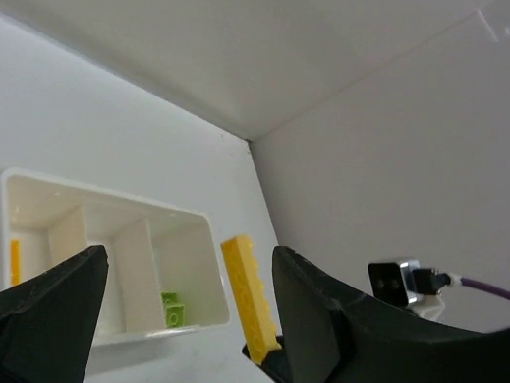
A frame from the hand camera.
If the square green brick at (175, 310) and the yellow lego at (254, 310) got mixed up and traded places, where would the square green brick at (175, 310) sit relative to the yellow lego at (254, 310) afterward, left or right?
Right.
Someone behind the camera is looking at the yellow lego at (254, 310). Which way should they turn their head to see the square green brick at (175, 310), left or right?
Left.
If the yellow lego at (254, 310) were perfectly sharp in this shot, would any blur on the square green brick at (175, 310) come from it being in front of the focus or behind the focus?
Behind the focus.
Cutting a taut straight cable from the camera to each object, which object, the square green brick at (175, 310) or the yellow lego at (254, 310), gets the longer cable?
The square green brick.
